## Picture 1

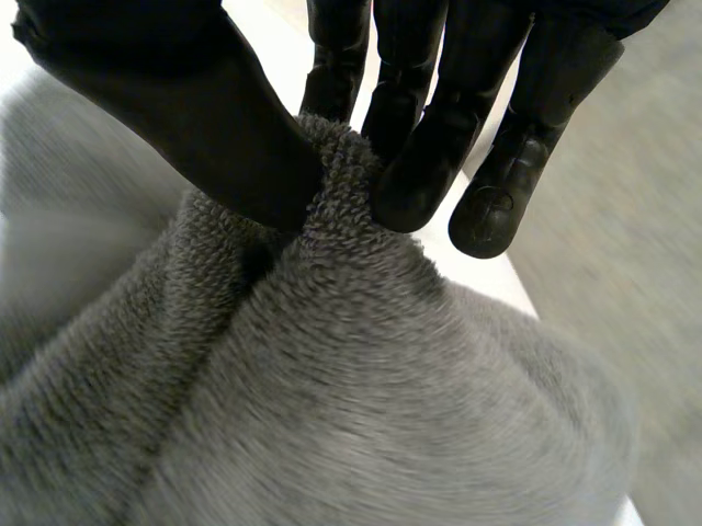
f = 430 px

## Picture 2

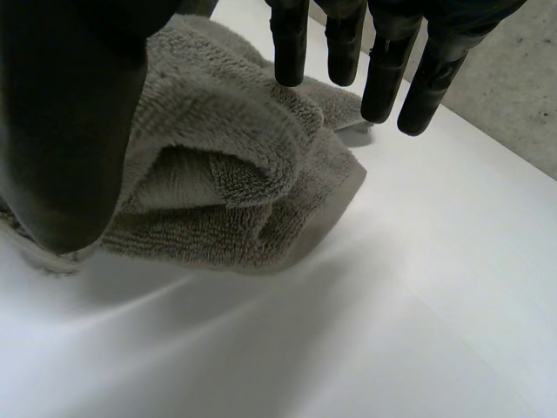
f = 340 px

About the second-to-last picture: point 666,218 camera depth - 61.7 cm
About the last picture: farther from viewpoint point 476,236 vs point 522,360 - point 476,236
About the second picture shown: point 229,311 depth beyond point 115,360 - 3.4 cm
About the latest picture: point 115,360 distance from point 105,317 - 2.2 cm
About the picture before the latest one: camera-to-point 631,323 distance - 60.7 cm
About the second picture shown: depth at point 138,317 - 16.6 cm
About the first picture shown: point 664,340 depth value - 57.4 cm
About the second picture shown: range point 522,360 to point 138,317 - 24.6 cm
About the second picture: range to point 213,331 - 17.4 cm
